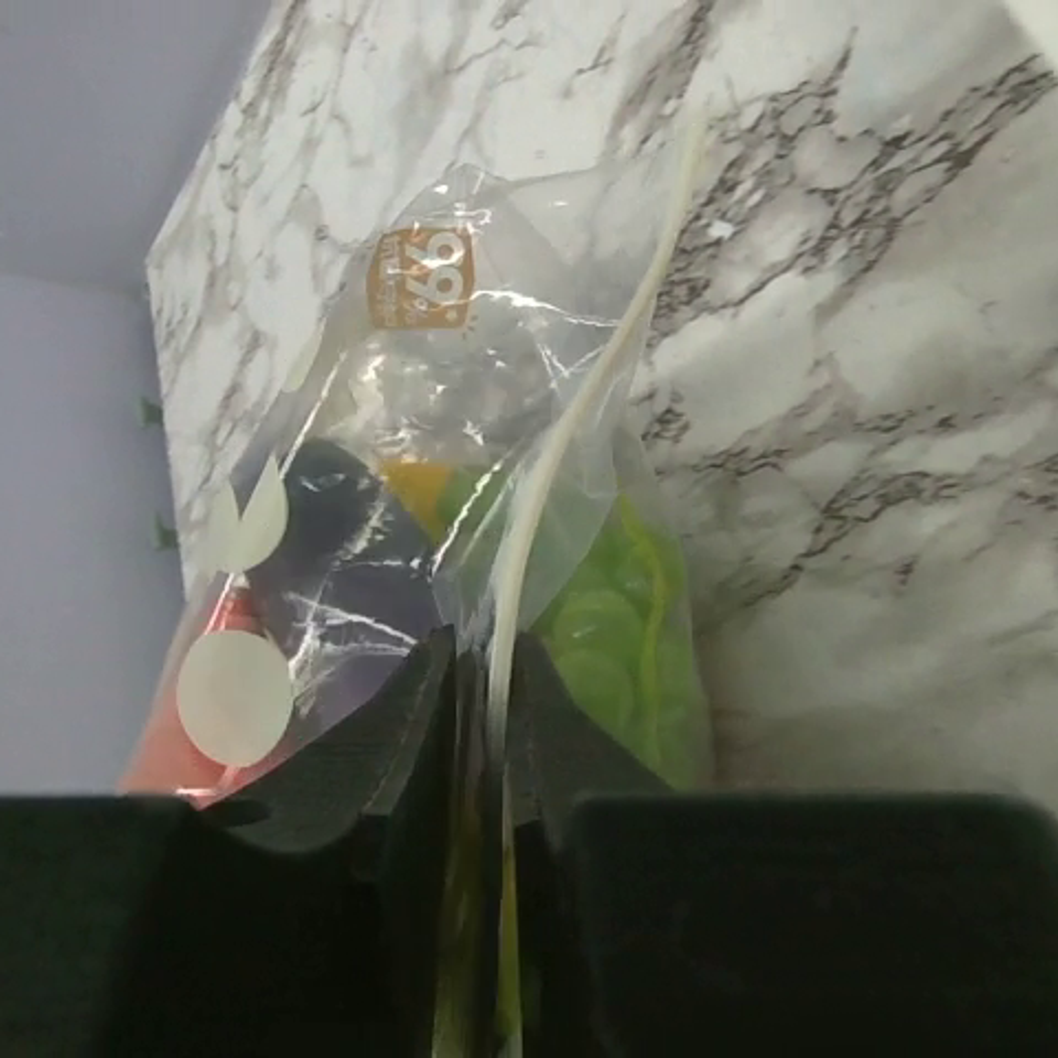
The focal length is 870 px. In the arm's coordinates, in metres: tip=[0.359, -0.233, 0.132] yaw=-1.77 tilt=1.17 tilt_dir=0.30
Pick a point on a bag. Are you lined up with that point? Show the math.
Bag: at (355, 523)
Spot straight below the gripper: (596, 643)
Error right in the picture ≈ -0.039 m
Error up in the picture ≈ 0.025 m
Picture right, in the arm's axes = (cos(yaw), sin(yaw)) = (cos(-1.77), sin(-1.77)) = (-0.198, -0.980)
Picture up, in the arm's axes = (-sin(yaw), cos(yaw)) = (0.980, -0.198)
Move = error right * picture right + error up * picture up = -0.039 * (-0.198, -0.980) + 0.025 * (0.980, -0.198) = (0.032, 0.033) m
Target = tip + move = (0.359, -0.233) + (0.032, 0.033) = (0.391, -0.200) m
Length of the move = sqrt(0.032^2 + 0.033^2) = 0.046 m
Lined up (within 0.02 m)? 0.046 >= 0.02, so no
